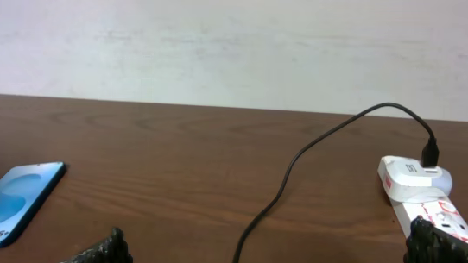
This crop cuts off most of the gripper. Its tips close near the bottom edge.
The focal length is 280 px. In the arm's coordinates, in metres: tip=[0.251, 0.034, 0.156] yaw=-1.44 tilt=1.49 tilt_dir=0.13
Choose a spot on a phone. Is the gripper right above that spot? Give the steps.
Phone: pixel (19, 193)
Going straight down, the gripper lands: below the picture
Offset right in the picture ≈ -0.315 m
Offset up in the picture ≈ 0.222 m
Picture right, in the arm's axes = (cos(yaw), sin(yaw)) = (cos(-1.44), sin(-1.44)) = (0.130, -0.991)
Picture up, in the arm's axes = (-sin(yaw), cos(yaw)) = (0.991, 0.130)
Move = offset right · picture right + offset up · picture up = -0.315 · (0.130, -0.991) + 0.222 · (0.991, 0.130) = (0.179, 0.341) m
Goal = tip + move = (0.251, 0.034) + (0.179, 0.341) = (0.430, 0.375) m
Distance to move = √(0.179² + 0.341²) = 0.385 m
Lined up (within 0.02 m)? 0.385 ≥ 0.02, so no
